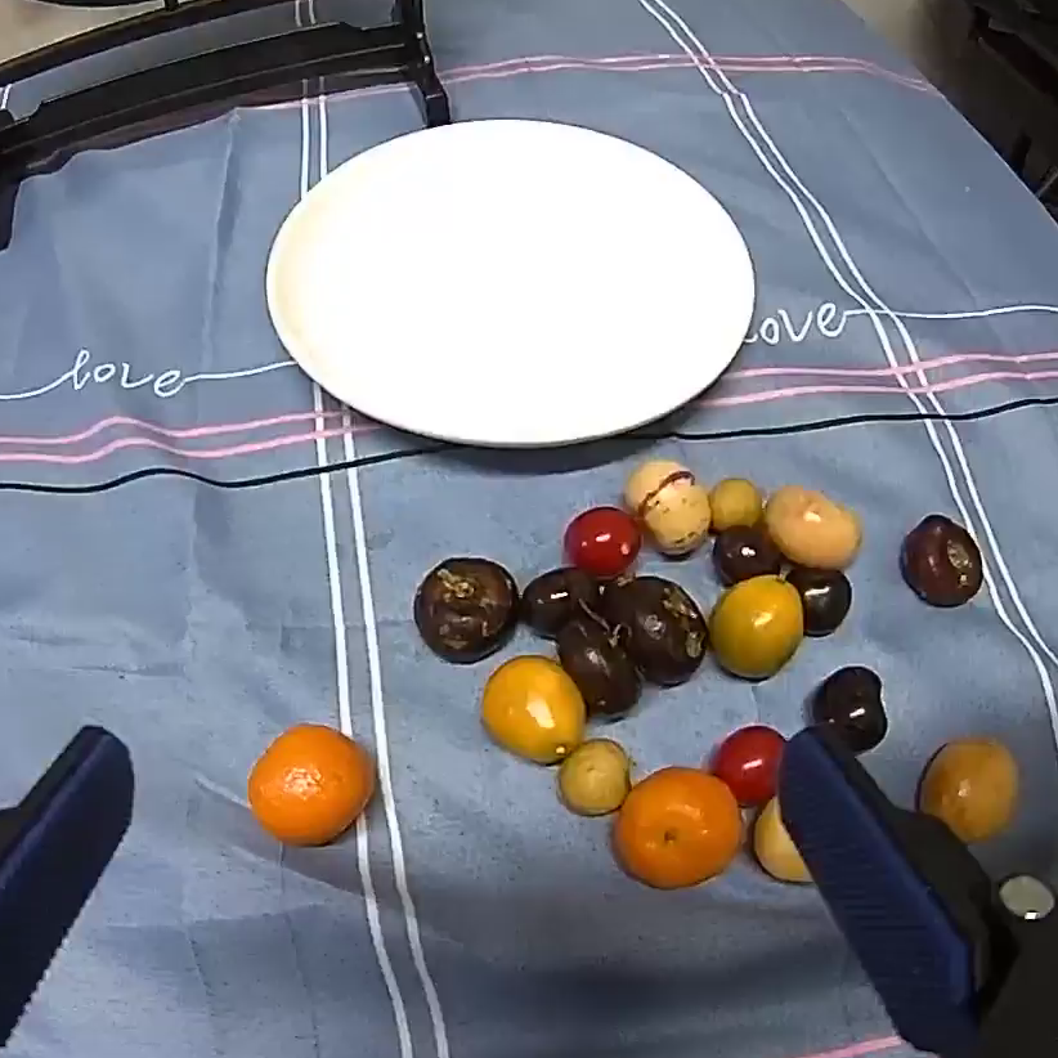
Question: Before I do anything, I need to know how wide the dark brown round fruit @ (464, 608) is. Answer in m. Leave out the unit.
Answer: 0.042

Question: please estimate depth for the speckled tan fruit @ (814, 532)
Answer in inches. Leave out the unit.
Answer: 12.1

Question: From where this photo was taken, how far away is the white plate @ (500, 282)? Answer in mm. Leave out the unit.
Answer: 427

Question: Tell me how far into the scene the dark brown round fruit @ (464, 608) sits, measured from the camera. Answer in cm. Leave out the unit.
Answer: 31.3

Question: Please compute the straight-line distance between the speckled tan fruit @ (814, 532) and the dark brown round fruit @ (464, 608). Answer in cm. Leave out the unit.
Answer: 15.0

